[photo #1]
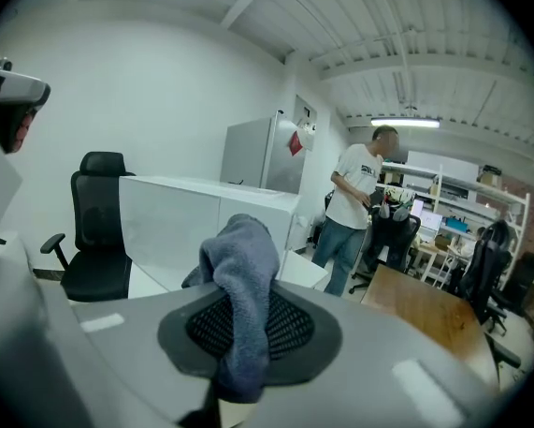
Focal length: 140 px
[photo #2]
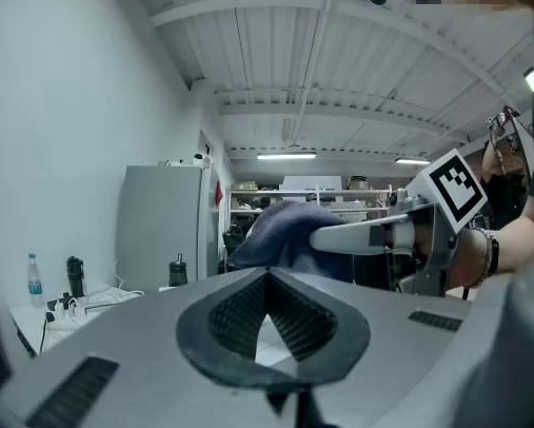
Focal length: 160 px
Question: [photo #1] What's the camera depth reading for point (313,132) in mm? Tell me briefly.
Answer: In camera coordinates, point (313,132) has a depth of 1693 mm.

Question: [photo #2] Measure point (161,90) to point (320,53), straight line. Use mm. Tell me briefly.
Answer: The vector from point (161,90) to point (320,53) has a length of 1678 mm.

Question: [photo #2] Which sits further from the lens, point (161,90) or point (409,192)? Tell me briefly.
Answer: Depth comparison of point (409,192) and point (161,90): the farther is point (161,90).

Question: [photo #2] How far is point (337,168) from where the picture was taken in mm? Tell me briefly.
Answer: Point (337,168) lies at roughly 3783 mm from the camera.

